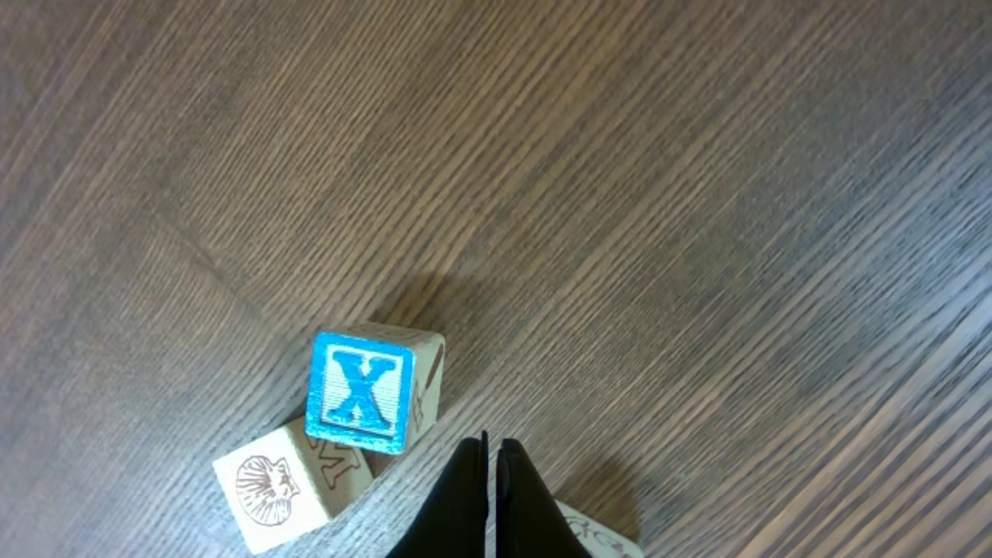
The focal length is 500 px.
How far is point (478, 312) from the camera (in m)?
0.161
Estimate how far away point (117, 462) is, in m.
0.190
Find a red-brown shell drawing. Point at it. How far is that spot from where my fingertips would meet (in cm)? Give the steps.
Where the fingertips would meet: pixel (490, 462), depth ≈ 9.5 cm
Red-brown shell drawing: pixel (267, 487), depth ≈ 14.3 cm
Forward = object depth - fingertip depth = 14.3 - 9.5 = 4.8 cm
Right of the fingertips ≈ -6.4 cm
Down from the fingertips ≈ 2.5 cm
Distance = √(forward² + right² + down²) = √(4.8² + (-6.4)² + 2.5²) = 8.4 cm
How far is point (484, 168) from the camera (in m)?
0.160
